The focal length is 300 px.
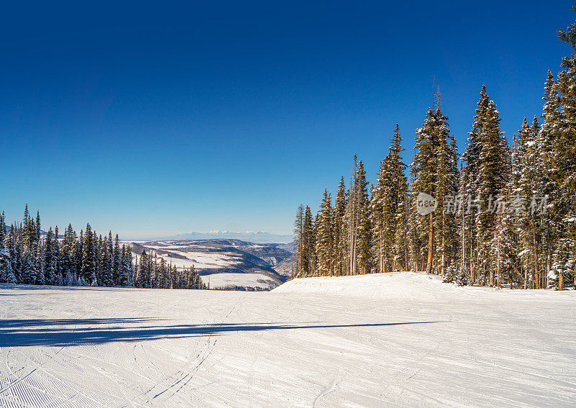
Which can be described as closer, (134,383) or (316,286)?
(134,383)

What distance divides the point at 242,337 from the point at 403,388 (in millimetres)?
4485

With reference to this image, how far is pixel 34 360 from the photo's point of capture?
239 inches

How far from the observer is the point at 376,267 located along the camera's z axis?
5269 centimetres

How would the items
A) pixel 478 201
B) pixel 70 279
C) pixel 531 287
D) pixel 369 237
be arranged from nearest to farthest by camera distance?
pixel 478 201 → pixel 531 287 → pixel 369 237 → pixel 70 279

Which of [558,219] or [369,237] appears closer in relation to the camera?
[558,219]

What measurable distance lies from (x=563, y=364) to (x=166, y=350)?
26.8 feet

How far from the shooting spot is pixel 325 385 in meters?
4.86

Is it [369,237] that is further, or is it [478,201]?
[369,237]

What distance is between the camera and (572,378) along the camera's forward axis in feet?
17.0

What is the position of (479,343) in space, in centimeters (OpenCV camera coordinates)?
(467, 340, 733)

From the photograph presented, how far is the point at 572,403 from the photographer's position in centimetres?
428

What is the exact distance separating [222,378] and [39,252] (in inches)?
2456

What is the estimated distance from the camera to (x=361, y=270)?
46.7 meters

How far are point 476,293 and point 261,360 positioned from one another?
16675mm

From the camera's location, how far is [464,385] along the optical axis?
486 centimetres

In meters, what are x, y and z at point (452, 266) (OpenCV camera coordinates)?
(11.91, 4.54, 21.80)

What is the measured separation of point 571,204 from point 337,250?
33.2 metres

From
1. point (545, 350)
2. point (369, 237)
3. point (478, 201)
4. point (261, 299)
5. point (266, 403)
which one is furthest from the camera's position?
point (369, 237)

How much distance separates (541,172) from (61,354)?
30851 mm

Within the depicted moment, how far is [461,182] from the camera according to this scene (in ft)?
104

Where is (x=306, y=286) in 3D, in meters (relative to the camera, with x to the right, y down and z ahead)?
(1.80, 8.03, 29.45)

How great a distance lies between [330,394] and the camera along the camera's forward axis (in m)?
4.50
